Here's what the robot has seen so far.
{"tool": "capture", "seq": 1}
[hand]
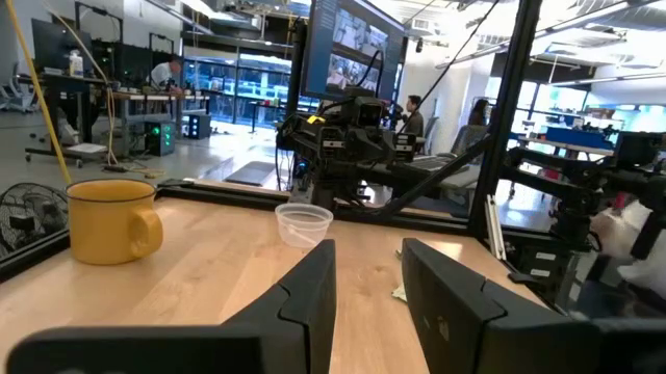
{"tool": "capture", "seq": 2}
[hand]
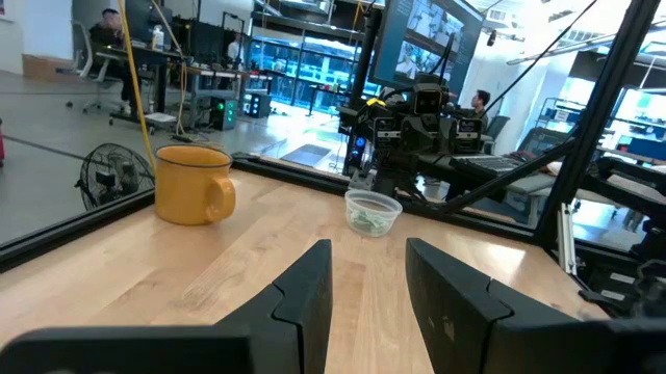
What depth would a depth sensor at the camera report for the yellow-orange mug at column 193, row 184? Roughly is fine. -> 47 cm
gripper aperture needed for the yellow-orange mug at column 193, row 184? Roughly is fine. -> 11 cm
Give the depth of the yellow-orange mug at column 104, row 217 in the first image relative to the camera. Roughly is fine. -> 43 cm
